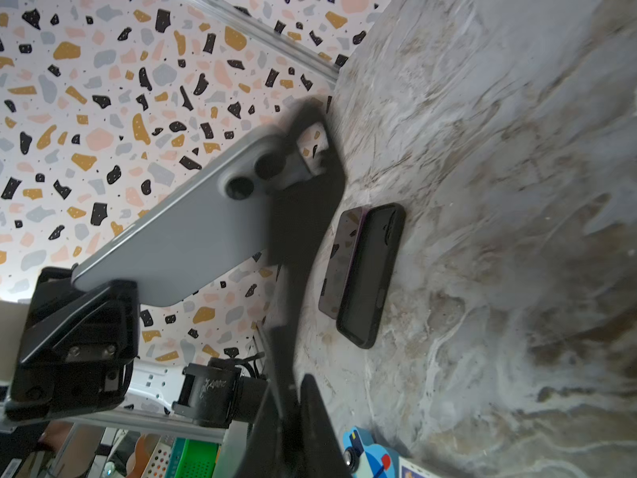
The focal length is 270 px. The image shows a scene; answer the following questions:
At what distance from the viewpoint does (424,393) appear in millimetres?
211

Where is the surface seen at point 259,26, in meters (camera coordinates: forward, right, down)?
(0.726, -0.167, -0.554)

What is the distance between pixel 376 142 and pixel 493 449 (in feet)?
1.164

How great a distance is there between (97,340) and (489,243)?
279 mm

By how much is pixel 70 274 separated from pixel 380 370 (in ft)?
0.914

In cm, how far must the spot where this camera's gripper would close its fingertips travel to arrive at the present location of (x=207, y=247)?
8.6

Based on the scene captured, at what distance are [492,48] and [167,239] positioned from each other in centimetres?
31.1

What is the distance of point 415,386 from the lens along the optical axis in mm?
220

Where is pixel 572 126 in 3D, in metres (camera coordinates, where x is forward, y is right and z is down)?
(0.178, 0.152, -0.064)

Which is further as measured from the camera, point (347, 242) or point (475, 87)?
point (347, 242)

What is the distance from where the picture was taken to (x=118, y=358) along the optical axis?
0.179 metres

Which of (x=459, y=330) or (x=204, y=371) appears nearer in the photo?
(x=459, y=330)

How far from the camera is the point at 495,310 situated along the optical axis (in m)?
0.183

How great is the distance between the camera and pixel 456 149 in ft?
0.850

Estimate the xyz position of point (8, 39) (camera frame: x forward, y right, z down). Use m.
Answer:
(0.570, -0.748, -0.451)

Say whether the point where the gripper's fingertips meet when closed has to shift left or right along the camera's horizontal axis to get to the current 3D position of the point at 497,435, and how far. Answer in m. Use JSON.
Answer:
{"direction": "right", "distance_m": 0.109}

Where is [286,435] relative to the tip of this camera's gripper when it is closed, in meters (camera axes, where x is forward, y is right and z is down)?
(-0.024, 0.002, -0.001)

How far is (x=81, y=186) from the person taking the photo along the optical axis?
0.621 meters

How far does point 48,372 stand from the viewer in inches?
6.10

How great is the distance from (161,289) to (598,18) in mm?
317

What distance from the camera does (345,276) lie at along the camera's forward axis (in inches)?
14.04

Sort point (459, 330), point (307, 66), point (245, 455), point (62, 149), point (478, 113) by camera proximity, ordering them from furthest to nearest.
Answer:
1. point (307, 66)
2. point (62, 149)
3. point (478, 113)
4. point (459, 330)
5. point (245, 455)

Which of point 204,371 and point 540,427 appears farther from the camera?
point 204,371

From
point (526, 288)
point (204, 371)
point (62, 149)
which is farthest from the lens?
point (62, 149)

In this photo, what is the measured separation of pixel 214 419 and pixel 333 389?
0.203 meters

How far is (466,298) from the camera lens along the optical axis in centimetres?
20.4

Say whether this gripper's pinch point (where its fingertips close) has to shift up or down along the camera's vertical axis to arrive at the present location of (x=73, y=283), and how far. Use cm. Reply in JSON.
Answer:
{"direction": "up", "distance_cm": 2.6}
